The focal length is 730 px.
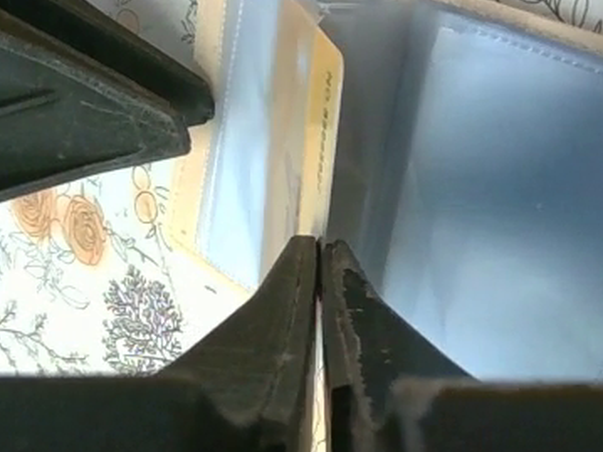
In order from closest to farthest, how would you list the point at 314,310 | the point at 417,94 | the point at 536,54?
the point at 314,310, the point at 536,54, the point at 417,94

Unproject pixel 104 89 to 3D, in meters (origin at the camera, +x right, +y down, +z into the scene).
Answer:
(-0.050, -0.035, 0.184)

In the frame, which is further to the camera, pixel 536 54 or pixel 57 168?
pixel 57 168

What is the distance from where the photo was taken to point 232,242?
215 millimetres

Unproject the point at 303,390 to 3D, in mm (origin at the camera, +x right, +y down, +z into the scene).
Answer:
(0, 17, 78)

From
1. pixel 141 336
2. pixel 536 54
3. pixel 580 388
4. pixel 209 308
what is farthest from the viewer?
pixel 141 336

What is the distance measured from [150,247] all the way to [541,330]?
14.3cm

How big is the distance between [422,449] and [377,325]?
2.57 inches

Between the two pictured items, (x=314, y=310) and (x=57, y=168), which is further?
(x=57, y=168)

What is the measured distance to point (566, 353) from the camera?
0.482 feet

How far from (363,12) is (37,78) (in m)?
0.086

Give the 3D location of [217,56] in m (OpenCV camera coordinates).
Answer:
(-0.024, -0.049, 0.209)

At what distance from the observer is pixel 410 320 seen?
17.4 centimetres

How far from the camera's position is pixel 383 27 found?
6.39 inches

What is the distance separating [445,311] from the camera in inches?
6.54

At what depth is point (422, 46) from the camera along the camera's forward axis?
6.19 inches

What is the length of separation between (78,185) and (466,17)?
175 mm

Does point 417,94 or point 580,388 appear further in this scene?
point 417,94

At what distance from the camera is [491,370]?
161 millimetres

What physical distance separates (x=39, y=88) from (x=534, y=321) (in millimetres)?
134

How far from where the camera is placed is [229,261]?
0.218 m

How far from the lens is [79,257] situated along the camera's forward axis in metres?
0.283

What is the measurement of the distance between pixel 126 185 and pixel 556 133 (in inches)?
6.27
